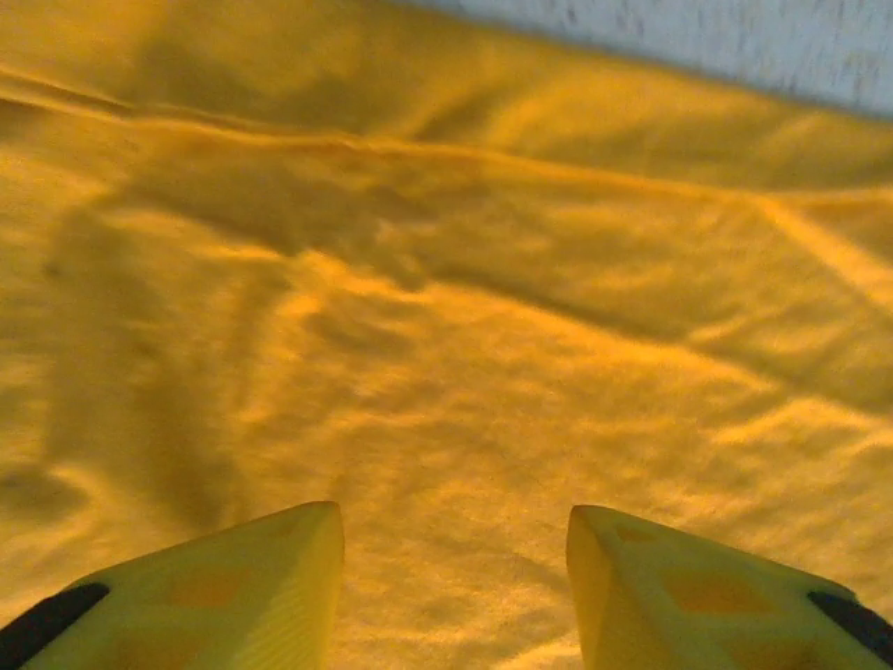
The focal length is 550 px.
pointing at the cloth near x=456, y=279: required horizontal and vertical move right 0.0cm and up 1.5cm
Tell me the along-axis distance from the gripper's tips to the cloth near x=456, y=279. 8.0cm
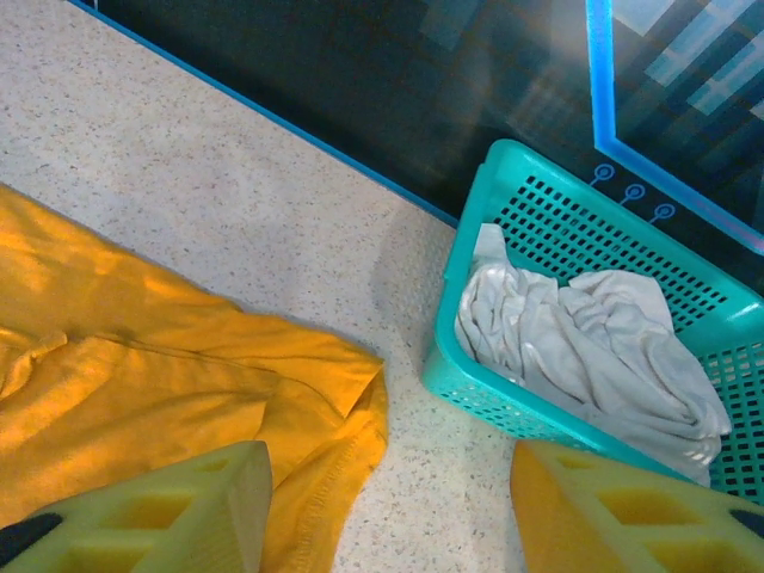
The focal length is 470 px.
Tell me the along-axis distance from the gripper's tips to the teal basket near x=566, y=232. 39.0cm
